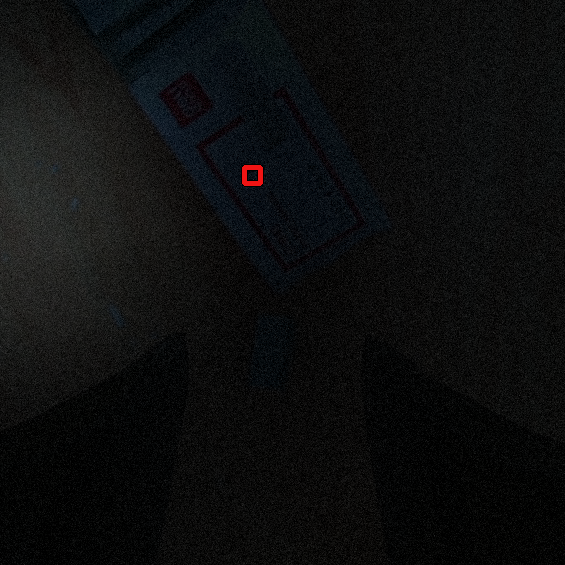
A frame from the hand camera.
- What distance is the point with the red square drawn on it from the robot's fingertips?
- 2.0 inches
